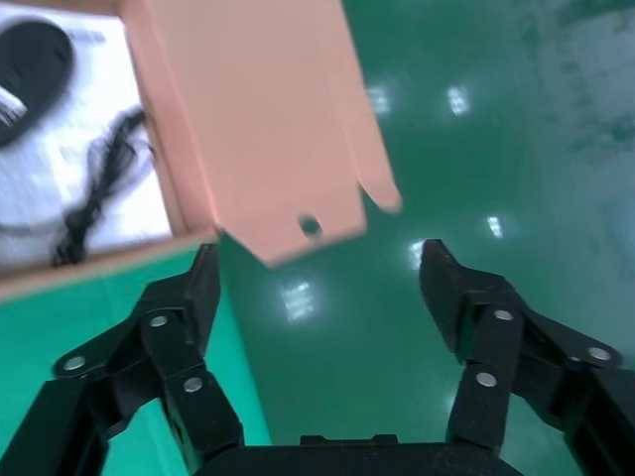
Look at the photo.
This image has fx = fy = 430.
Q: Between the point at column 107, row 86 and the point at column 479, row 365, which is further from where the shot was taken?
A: The point at column 107, row 86
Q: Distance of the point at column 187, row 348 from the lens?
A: 3.8 inches
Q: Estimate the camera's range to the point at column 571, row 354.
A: 4.0 inches
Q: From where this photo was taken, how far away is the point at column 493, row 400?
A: 3.3 inches
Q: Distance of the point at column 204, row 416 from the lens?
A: 3.1 inches
